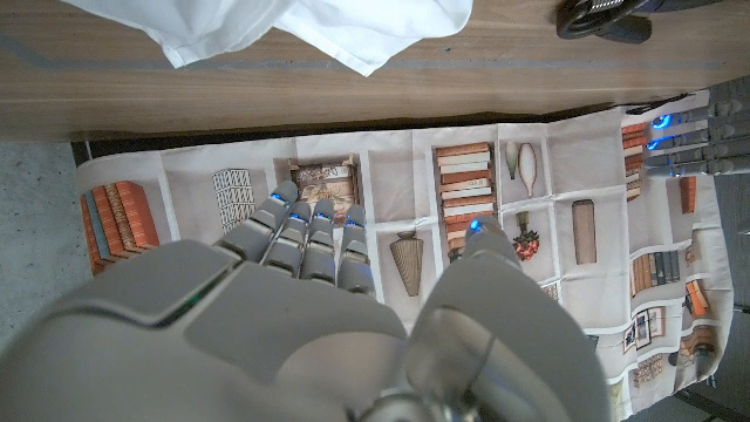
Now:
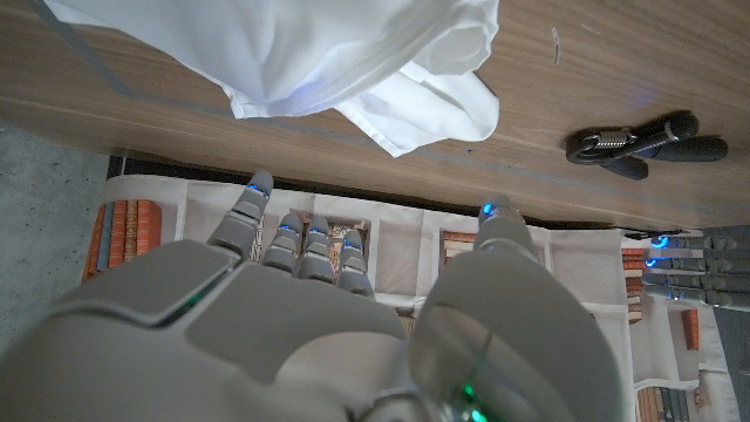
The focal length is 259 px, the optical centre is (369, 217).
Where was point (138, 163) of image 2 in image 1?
[103, 144]
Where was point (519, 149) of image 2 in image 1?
[504, 35]
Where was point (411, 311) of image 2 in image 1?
[413, 233]
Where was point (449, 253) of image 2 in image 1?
[444, 170]
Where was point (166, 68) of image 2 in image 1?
[74, 21]
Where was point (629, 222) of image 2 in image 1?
[632, 96]
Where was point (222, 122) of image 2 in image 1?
[170, 77]
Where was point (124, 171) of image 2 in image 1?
[92, 156]
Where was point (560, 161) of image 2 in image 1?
[551, 40]
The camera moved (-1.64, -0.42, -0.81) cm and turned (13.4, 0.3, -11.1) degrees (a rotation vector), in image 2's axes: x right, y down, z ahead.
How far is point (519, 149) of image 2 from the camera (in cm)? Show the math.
In image 1: (504, 35)
Lens distortion: small, but non-square pixels can throw off triangulation
Depth ≈ 34.7 cm
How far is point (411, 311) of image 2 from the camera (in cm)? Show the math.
In image 1: (413, 233)
Lens distortion: small
Without the rotation = (413, 233) rotated by (-13.4, -0.3, 11.1) degrees = (404, 304)
Parallax in x = 404 - 411 = -7 px, too small to triangulate
Depth ≈ 55.4 cm
